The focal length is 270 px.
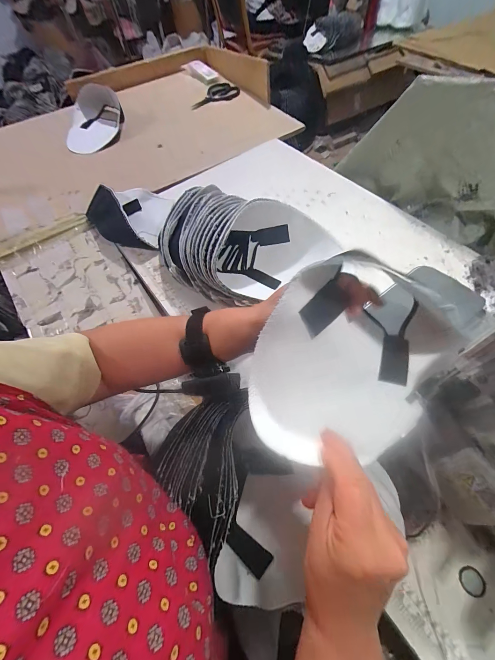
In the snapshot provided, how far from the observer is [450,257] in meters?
0.514

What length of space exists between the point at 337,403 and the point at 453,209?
0.504 metres

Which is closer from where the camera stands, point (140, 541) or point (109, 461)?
point (140, 541)

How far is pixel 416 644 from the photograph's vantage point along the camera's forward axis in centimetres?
27.7

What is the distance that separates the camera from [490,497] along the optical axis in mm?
259

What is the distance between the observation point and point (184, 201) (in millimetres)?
517

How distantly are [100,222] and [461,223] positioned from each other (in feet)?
2.449

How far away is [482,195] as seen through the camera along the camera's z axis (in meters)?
0.484

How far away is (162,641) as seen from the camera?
7.15 inches

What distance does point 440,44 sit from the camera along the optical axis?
1.170 m

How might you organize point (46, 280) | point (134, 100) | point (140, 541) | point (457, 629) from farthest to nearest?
point (134, 100) → point (46, 280) → point (457, 629) → point (140, 541)

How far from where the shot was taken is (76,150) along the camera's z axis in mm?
745

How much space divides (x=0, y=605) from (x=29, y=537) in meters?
0.033

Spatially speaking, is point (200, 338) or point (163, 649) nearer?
point (163, 649)

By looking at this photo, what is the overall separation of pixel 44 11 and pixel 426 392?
248.3cm

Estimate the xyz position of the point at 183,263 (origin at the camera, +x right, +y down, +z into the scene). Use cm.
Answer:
(-11.0, -11.4, 46.8)

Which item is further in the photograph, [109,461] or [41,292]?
[41,292]

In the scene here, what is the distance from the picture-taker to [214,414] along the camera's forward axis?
0.336 metres

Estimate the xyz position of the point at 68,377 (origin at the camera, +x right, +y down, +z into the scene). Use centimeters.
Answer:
(-18.5, 4.9, 28.2)

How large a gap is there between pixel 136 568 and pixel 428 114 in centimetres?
75.9

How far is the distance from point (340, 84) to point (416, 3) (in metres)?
0.758

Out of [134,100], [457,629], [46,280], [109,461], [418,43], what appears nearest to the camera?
[109,461]

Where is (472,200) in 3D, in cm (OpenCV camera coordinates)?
(40.9, -23.6, 49.8)
